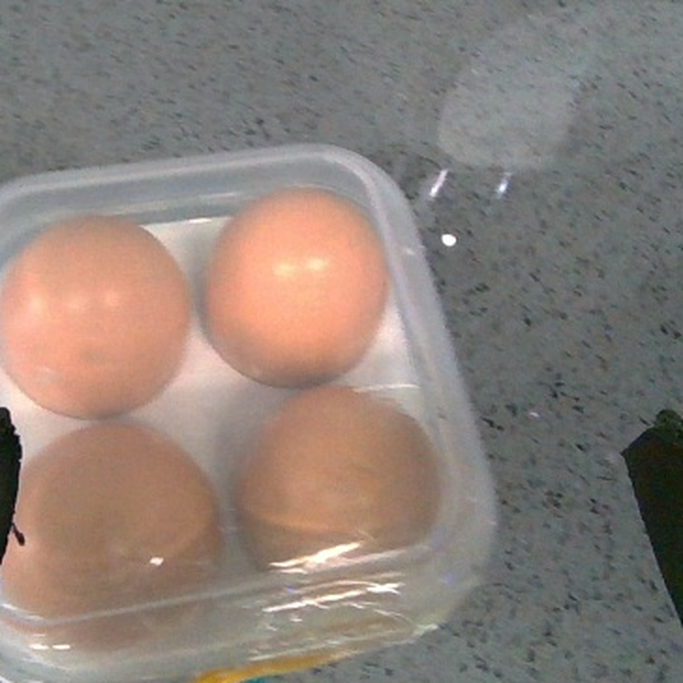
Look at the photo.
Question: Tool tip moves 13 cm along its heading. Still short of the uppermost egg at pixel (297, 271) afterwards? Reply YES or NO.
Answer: NO

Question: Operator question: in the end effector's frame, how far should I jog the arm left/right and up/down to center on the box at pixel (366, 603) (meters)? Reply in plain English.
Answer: The alignment correction needed for the box at pixel (366, 603) in the gripper frame is 0.011 m to the right and 0.050 m down.

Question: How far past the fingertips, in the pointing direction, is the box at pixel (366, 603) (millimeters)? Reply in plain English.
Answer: The along-axis distance from the fingertips to the box at pixel (366, 603) works out to 12 mm.

